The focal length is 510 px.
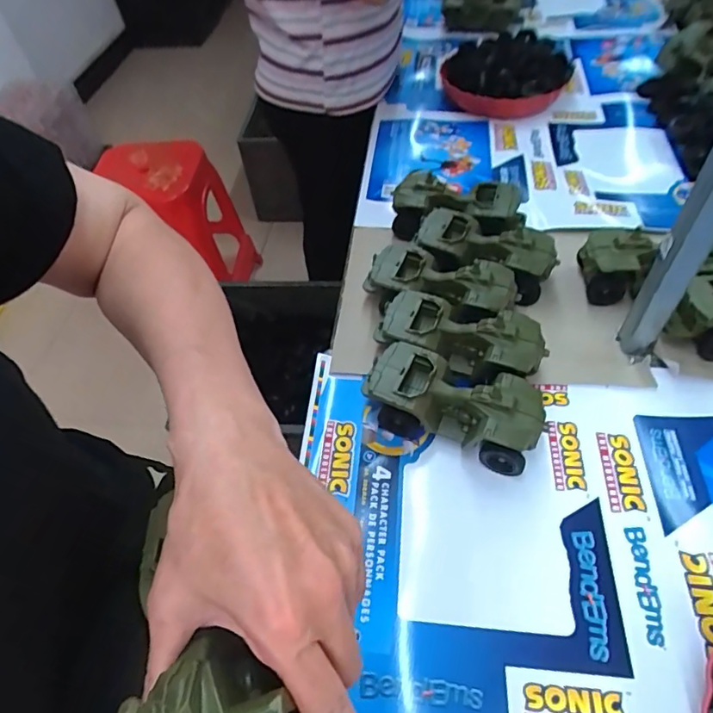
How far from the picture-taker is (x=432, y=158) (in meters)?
0.894

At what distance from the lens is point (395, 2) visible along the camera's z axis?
0.801m

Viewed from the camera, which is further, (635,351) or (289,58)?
(289,58)

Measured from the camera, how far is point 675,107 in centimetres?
91.9

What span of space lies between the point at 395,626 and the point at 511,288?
15.11 inches

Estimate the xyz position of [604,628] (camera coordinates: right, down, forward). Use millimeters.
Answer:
(214, 234, 439)

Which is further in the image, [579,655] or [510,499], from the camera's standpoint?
[510,499]

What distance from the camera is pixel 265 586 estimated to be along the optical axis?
0.623 feet

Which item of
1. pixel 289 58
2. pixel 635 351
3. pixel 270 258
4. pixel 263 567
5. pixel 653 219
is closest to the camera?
pixel 263 567

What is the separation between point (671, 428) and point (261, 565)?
0.513 meters

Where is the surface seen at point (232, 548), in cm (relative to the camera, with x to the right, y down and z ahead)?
(-4.8, 7.5, 19.7)

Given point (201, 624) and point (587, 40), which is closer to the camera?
point (201, 624)

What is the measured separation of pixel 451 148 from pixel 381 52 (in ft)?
0.666

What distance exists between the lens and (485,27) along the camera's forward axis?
1124mm

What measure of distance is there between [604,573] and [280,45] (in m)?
0.937

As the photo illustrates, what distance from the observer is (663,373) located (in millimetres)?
586

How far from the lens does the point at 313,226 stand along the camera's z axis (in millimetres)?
1590

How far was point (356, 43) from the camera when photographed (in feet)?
2.893

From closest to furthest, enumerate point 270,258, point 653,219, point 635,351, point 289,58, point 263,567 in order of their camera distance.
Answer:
point 263,567 → point 635,351 → point 653,219 → point 289,58 → point 270,258

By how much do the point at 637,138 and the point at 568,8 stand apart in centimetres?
62.5

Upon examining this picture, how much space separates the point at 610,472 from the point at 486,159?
23.41 inches

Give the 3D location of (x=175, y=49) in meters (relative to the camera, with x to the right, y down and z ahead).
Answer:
(-0.827, -1.401, 2.326)

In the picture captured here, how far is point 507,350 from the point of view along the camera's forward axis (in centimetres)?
54.4
